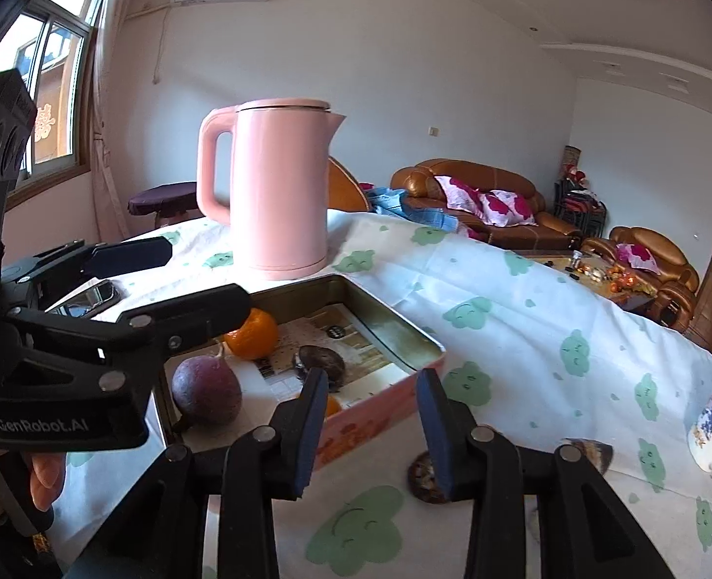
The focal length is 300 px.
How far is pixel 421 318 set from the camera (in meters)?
0.333

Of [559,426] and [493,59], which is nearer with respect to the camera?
[559,426]

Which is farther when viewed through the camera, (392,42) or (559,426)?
(392,42)

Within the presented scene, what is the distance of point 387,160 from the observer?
2.596 m

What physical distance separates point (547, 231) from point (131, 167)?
3.856 metres

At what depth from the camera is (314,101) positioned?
0.999ft

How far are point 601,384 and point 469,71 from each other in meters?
3.306

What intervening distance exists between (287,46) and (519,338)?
259.0 centimetres

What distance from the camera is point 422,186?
2.404 meters

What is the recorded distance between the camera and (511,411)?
216mm

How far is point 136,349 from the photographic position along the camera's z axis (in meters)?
0.066

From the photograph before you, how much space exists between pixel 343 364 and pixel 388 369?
48 mm

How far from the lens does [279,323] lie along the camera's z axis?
0.295 metres

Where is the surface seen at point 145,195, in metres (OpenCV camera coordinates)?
(-1.426, -0.640, 1.606)

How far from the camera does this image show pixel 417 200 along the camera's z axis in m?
2.304

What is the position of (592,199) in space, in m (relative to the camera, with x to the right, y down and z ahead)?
(2.943, -1.173, 2.806)

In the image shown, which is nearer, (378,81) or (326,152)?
(326,152)
